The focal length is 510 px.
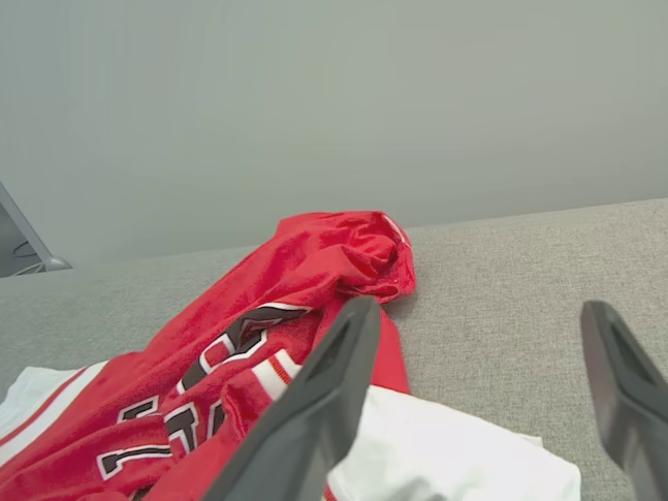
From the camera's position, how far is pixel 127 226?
85.8cm

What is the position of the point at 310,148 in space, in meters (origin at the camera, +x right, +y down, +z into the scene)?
(-0.027, -0.129, 0.672)

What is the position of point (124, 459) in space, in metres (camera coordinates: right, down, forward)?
(-0.097, 0.099, 0.264)

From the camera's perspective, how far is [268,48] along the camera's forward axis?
0.617 meters

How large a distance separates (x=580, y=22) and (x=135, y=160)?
602mm

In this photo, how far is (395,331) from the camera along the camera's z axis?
0.987 ft

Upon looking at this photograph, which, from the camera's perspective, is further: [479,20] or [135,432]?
[479,20]

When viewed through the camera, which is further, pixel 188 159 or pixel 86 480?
pixel 188 159

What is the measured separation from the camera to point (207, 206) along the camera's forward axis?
0.780 metres

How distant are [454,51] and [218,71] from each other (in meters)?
0.286

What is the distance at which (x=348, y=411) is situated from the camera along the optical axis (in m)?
0.084

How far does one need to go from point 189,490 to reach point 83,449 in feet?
0.277

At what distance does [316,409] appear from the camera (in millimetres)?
78

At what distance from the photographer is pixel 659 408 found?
2.71 inches

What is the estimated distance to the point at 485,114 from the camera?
0.566m

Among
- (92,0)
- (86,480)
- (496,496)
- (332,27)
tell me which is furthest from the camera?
(92,0)

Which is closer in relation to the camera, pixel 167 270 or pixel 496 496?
pixel 496 496

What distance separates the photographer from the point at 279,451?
7.2 cm

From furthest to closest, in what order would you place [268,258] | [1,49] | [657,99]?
[1,49] > [657,99] > [268,258]

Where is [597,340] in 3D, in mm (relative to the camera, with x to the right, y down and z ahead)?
(48, 17, 86)

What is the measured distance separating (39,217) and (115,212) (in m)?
0.144

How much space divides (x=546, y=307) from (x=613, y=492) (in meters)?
0.124

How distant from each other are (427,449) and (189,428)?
124 millimetres
